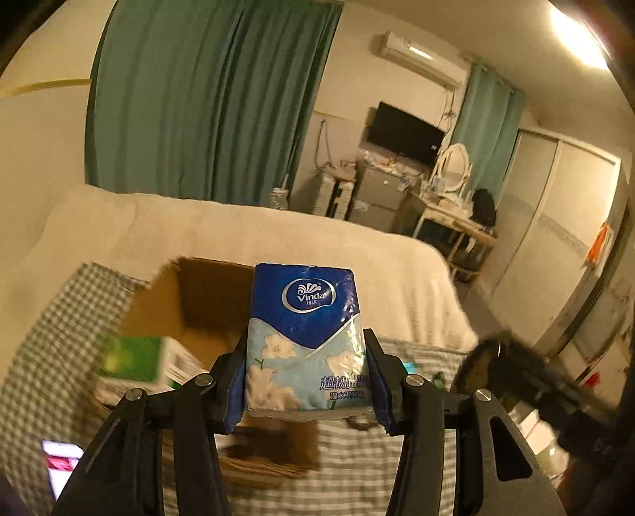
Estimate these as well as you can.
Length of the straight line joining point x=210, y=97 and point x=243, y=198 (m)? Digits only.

1.09

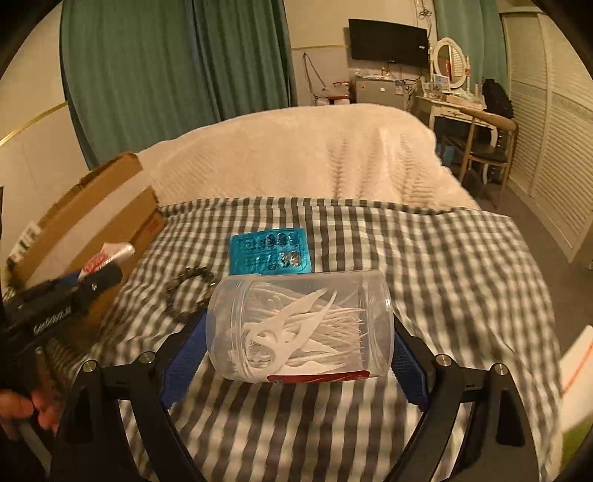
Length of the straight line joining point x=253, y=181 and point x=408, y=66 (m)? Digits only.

2.11

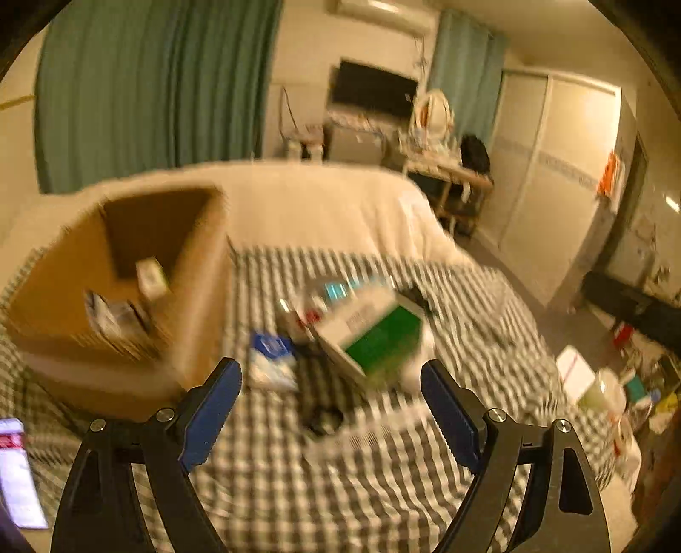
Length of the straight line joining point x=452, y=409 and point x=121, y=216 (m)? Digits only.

0.45

